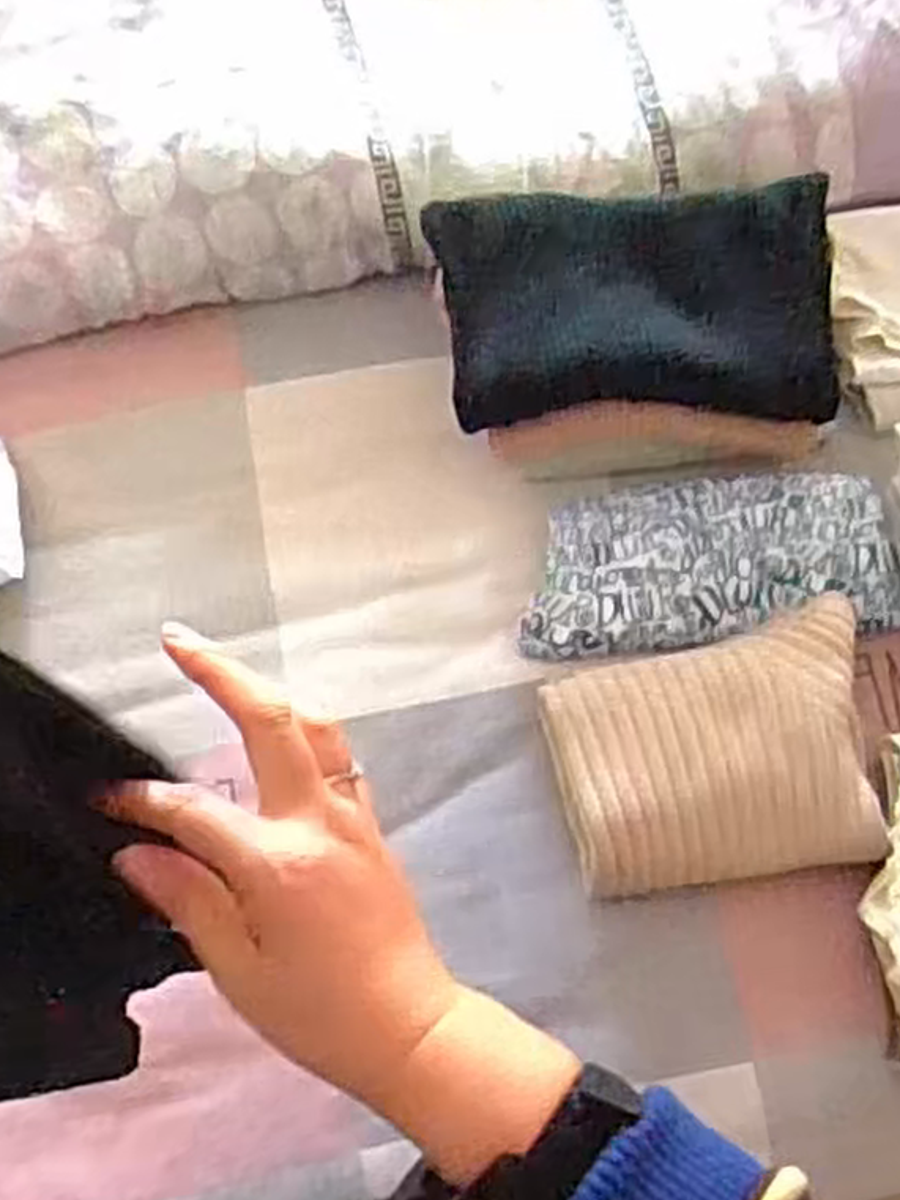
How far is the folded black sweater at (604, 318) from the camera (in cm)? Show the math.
Edges: (447, 326), (832, 299)
Real size ≈ 29.3 cm
Apparent size = sqrt((832 - 447)^2 + (326 - 299)^2) = 386 px
Focal length ≈ 1220 px
Depth = focal length * real size / apparent size = 1220 * 29.3 / 386 = 92.6 cm
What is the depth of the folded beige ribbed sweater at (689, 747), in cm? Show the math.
Edges: (554, 774), (862, 727)
Real size ≈ 22.5 cm
Apparent size = sqrt((862 - 554)^2 + (774 - 727)^2) = 312 px
Depth = focal length * real size / apparent size = 1220 * 22.5 / 312 = 88.0 cm
